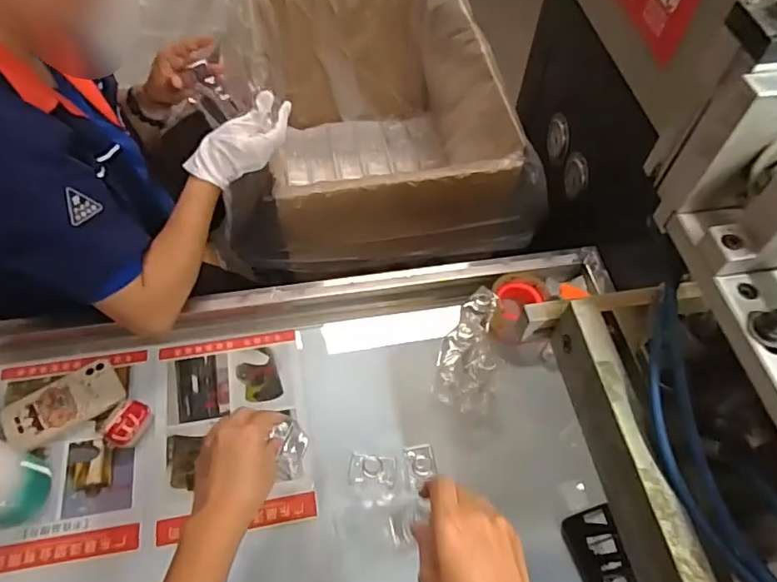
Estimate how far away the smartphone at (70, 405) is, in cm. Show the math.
Edge pixels: (2, 439), (119, 377)
Real span across the view ≈ 18.5 cm
Span in the image = √((119 − 2)² + (439 − 377)²) = 132 px
Focal length ≈ 530 px
Distance from the camera = focal length × real span / span in the image = 530 × 18.5 / 132 = 74.3 cm
